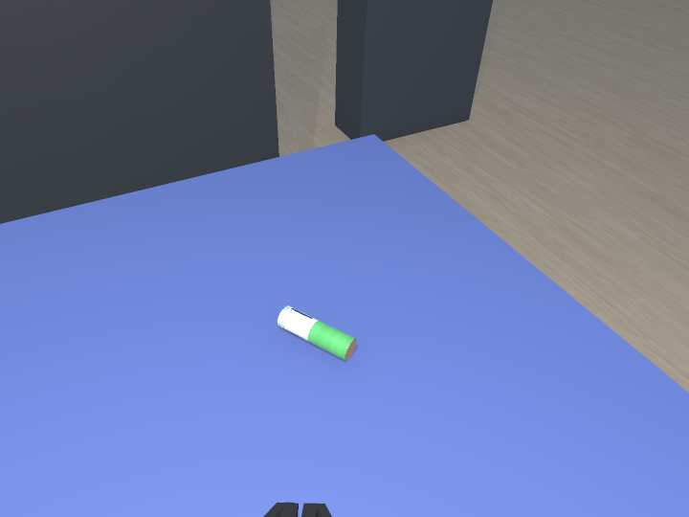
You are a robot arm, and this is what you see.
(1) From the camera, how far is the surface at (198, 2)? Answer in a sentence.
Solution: The distance from the camera to the surface at (198, 2) is 65.1 cm.
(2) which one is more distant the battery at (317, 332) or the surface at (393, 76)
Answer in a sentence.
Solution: Between the battery at (317, 332) and the surface at (393, 76), the greater distance from the camera belongs to the surface at (393, 76).
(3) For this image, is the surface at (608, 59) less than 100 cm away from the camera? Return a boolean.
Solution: False
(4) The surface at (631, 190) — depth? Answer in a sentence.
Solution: Seen from the camera, the surface at (631, 190) lies at a depth of 161.6 cm.
